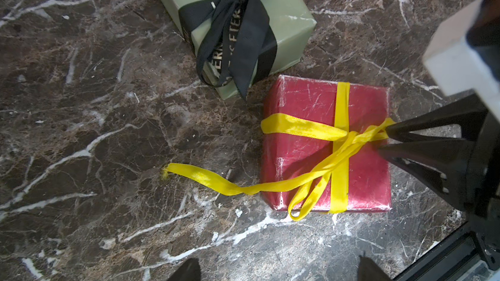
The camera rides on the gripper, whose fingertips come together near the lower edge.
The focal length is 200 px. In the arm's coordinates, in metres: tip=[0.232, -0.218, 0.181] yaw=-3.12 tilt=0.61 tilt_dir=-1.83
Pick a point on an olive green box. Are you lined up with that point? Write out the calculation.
Olive green box: pixel (293, 22)
Going straight down, the gripper lands at: (253, 213)
Offset right in the picture ≈ 0.036 m
Offset up in the picture ≈ 0.199 m
Picture right, in the arm's axes = (cos(yaw), sin(yaw)) = (cos(-3.12), sin(-3.12)) = (-1.000, -0.022)
Picture up, in the arm's axes = (-sin(yaw), cos(yaw)) = (0.022, -1.000)
Move = offset right × picture right + offset up × picture up = 0.036 × (-1.000, -0.022) + 0.199 × (0.022, -1.000) = (-0.032, -0.200) m
Goal = tip + move = (0.232, -0.218) + (-0.032, -0.200) = (0.200, -0.418) m
Length of the move = √((-0.032)² + (-0.200)²) = 0.203 m
Lined up (within 0.02 m)? 0.203 ≥ 0.02, so no
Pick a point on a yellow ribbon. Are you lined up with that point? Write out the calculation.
Yellow ribbon: pixel (348, 140)
Going straight down, the gripper lands at: (253, 213)
Offset right in the picture ≈ 0.089 m
Offset up in the picture ≈ 0.077 m
Picture right, in the arm's axes = (cos(yaw), sin(yaw)) = (cos(-3.12), sin(-3.12)) = (-1.000, -0.022)
Picture up, in the arm's axes = (-sin(yaw), cos(yaw)) = (0.022, -1.000)
Move = offset right × picture right + offset up × picture up = 0.089 × (-1.000, -0.022) + 0.077 × (0.022, -1.000) = (-0.087, -0.079) m
Goal = tip + move = (0.232, -0.218) + (-0.087, -0.079) = (0.145, -0.297) m
Length of the move = √((-0.087)² + (-0.079)²) = 0.118 m
Lined up (within 0.02 m)? 0.118 ≥ 0.02, so no
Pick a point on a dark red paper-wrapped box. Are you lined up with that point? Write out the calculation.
Dark red paper-wrapped box: pixel (303, 98)
Going straight down, the gripper lands at: (253, 213)
Offset right in the picture ≈ 0.045 m
Offset up in the picture ≈ 0.119 m
Picture right, in the arm's axes = (cos(yaw), sin(yaw)) = (cos(-3.12), sin(-3.12)) = (-1.000, -0.022)
Picture up, in the arm's axes = (-sin(yaw), cos(yaw)) = (0.022, -1.000)
Move = offset right × picture right + offset up × picture up = 0.045 × (-1.000, -0.022) + 0.119 × (0.022, -1.000) = (-0.042, -0.120) m
Goal = tip + move = (0.232, -0.218) + (-0.042, -0.120) = (0.190, -0.338) m
Length of the move = √((-0.042)² + (-0.120)²) = 0.127 m
Lined up (within 0.02 m)? 0.127 ≥ 0.02, so no
